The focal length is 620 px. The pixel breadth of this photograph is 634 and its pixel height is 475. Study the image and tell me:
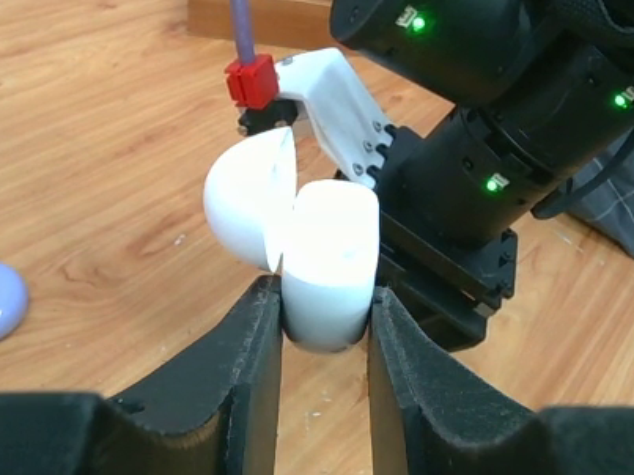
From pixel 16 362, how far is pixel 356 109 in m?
0.22

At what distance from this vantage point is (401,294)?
0.935 ft

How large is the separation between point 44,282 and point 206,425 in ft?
1.06

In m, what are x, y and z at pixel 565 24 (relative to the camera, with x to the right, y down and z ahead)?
(0.083, -0.071, 0.201)

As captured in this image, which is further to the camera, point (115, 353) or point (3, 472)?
point (115, 353)

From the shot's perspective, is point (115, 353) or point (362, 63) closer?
point (115, 353)

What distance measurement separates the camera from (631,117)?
0.22 m

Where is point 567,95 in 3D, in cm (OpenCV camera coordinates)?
(8.9, -5.1, 21.6)

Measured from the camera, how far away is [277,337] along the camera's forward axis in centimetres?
13.3

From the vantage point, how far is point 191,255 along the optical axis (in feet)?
1.28

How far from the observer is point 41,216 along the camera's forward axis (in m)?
0.39

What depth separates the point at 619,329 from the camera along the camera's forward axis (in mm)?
419

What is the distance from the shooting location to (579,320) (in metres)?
0.42

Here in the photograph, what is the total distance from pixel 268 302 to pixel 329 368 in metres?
0.24

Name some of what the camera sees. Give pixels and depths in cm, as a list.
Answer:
- open white charging case [326, 261]: 12.5 cm

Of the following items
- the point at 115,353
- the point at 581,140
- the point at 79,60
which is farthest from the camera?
the point at 79,60

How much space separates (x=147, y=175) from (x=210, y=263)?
0.09m

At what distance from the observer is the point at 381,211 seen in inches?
10.49
